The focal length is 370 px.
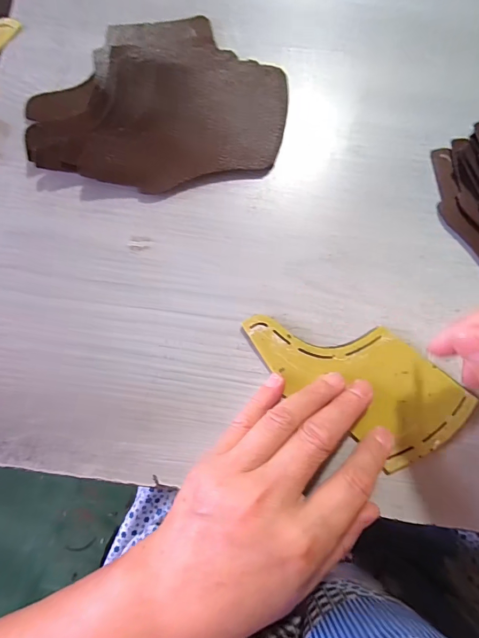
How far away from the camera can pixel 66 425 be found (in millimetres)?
232

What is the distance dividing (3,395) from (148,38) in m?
0.260

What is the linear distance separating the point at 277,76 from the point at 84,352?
229mm

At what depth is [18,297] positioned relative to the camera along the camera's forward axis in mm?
244

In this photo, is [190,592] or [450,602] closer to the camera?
[190,592]

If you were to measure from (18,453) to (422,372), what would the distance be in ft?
0.838

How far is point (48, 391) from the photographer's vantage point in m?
0.236

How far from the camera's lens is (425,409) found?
0.750 feet

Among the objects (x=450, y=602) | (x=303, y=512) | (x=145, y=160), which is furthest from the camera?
(x=450, y=602)

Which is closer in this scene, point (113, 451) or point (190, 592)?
point (190, 592)

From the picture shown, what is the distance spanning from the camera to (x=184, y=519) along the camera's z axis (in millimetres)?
193

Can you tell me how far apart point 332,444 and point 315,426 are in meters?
0.012

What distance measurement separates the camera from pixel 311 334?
240 millimetres

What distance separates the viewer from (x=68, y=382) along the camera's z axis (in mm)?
238

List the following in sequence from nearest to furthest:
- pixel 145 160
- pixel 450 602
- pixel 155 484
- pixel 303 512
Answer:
pixel 303 512 < pixel 155 484 < pixel 145 160 < pixel 450 602

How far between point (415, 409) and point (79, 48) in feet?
1.119

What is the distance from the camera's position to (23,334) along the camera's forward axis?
241 millimetres

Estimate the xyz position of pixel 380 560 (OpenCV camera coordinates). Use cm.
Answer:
(11.9, 20.3, 31.1)

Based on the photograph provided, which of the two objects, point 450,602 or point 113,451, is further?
point 450,602

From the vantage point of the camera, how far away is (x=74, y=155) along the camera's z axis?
24.5 centimetres

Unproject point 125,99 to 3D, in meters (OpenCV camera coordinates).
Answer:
(-0.076, -0.146, 0.246)

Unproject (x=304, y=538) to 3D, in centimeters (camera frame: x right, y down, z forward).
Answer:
(2.9, 9.9, 16.8)

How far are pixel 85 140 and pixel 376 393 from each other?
0.251m
